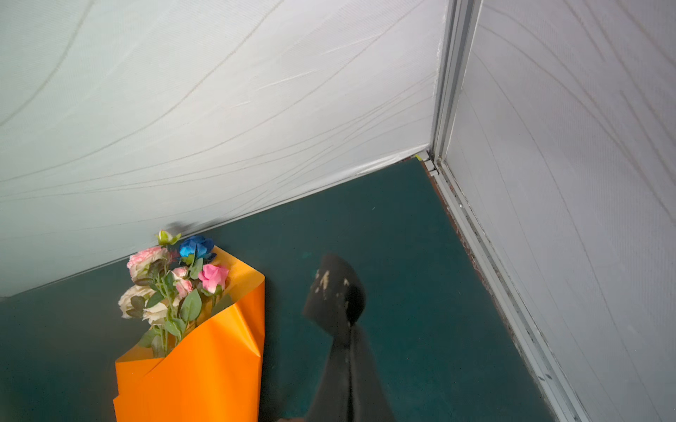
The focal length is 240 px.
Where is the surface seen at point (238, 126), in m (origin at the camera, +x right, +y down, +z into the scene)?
(-0.175, -0.126, 0.406)

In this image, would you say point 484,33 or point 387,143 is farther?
point 387,143

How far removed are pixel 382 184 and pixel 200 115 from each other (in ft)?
1.24

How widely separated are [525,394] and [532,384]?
17 mm

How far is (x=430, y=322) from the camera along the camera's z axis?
0.41m

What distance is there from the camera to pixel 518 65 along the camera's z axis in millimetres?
276

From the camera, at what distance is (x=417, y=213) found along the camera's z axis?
0.51 metres

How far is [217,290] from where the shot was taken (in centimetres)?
49.6

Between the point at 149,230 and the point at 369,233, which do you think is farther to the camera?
the point at 149,230

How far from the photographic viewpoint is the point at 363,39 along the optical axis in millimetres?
344

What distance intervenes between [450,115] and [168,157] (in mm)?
531

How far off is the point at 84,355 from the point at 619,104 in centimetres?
92.0

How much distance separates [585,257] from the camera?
0.860ft

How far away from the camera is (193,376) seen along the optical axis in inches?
15.49

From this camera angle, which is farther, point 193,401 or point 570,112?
point 193,401

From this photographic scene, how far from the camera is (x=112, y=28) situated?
26.8cm

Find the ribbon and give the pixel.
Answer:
[335, 292]

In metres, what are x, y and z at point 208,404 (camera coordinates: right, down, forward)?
(-0.210, 0.296, 0.375)
